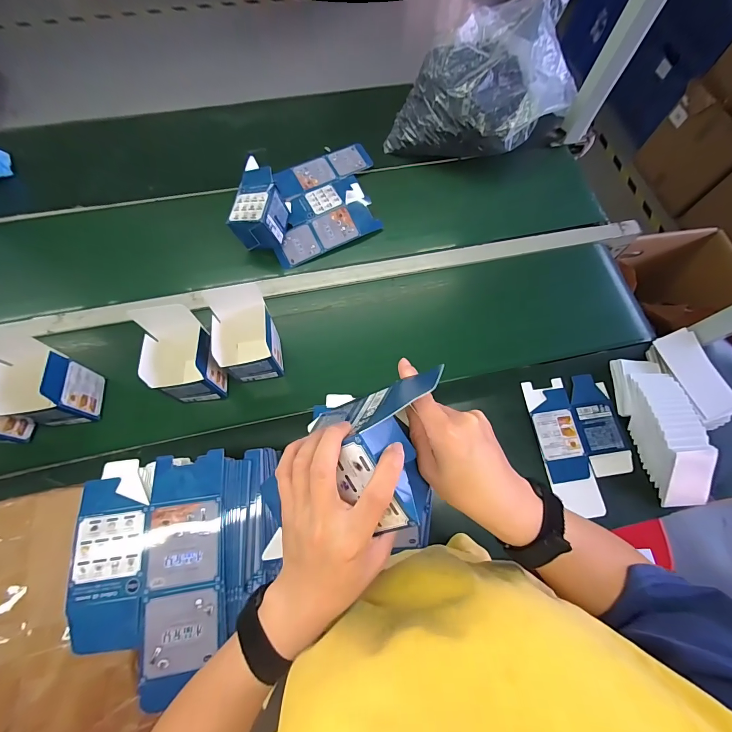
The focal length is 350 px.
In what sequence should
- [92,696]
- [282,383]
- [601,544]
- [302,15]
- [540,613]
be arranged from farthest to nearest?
[302,15] > [282,383] > [92,696] > [601,544] > [540,613]

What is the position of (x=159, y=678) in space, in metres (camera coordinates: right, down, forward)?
(-0.212, 0.321, 0.372)

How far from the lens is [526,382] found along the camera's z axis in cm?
64.0

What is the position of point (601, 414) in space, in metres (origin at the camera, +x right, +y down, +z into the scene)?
(0.424, 0.087, 0.617)

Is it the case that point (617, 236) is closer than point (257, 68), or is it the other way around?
point (617, 236)

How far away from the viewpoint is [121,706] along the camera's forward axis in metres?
0.42

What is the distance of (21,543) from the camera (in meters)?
0.45

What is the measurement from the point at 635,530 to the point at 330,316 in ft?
2.66

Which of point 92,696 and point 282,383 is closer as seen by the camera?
point 92,696

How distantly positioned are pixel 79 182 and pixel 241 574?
871mm

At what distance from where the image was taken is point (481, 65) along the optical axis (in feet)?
2.28

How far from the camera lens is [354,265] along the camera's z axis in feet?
2.41

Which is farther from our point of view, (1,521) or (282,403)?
(282,403)

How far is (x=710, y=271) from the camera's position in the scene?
3.333ft

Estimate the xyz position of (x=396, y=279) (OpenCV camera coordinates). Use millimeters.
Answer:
(64, -181, 720)

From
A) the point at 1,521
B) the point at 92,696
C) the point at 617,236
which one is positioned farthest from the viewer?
the point at 617,236

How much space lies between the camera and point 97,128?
0.76 m

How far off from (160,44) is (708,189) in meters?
2.80

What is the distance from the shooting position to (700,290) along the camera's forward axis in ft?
3.50

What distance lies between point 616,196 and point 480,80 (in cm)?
135.6

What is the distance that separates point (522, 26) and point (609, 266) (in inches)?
20.89

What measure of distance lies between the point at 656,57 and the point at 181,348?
2.15 m

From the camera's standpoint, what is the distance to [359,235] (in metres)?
0.74
